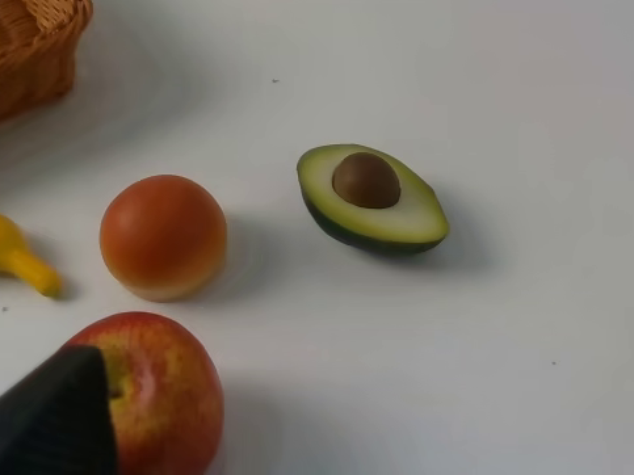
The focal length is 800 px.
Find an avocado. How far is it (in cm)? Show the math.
Pixel: (366, 198)
Edges: (298, 176), (448, 226)
Span in pixels = sqrt((448 - 298)^2 + (226 - 176)^2) = 158 px
Actual span: about 8.6 cm
Depth = focal length * actual span / span in pixels = 800 * 8.6 / 158 = 43.5 cm
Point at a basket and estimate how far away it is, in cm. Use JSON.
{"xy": [11, 8], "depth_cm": 61.2}
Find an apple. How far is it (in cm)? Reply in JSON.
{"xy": [168, 410], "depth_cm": 31.8}
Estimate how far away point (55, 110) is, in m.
0.55
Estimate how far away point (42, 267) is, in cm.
44.2
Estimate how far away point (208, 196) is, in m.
0.43
